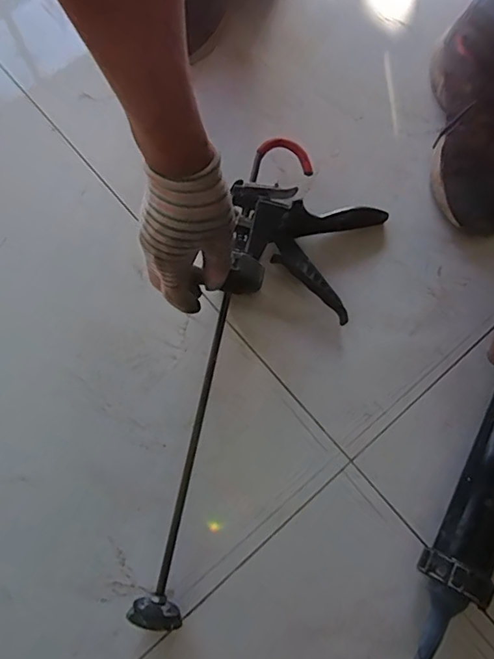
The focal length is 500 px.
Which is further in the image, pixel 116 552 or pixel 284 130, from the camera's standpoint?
pixel 284 130

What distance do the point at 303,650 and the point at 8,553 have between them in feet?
0.954

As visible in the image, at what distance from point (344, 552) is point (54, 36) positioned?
71.1cm

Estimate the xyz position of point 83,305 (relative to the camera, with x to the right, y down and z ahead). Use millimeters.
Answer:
(-181, -27, 559)

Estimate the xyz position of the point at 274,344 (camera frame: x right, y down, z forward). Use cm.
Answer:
(3.0, 1.7, 54.7)

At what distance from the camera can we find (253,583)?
1.573 ft

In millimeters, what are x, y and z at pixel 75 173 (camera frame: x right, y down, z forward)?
(-204, -187, 603)

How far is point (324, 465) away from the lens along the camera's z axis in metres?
0.508

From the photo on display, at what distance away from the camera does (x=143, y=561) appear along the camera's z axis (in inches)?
18.97

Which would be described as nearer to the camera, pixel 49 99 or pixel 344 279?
pixel 344 279

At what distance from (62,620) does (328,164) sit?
1.895 feet

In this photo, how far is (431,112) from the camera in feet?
2.114

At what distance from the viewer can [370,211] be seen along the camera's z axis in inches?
22.83

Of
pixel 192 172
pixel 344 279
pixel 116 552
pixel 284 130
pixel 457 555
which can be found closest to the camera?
pixel 192 172

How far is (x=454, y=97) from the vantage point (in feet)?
1.979

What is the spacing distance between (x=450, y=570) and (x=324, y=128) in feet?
1.677

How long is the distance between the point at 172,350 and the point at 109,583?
9.17 inches

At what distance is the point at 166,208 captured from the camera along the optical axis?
401mm

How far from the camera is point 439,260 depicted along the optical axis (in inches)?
22.77

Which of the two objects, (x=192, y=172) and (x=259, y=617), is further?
(x=259, y=617)

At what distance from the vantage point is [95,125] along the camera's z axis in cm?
61.9

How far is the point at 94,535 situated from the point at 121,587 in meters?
0.054

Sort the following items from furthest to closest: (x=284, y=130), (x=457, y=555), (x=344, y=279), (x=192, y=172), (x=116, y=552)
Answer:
(x=284, y=130) → (x=344, y=279) → (x=116, y=552) → (x=457, y=555) → (x=192, y=172)
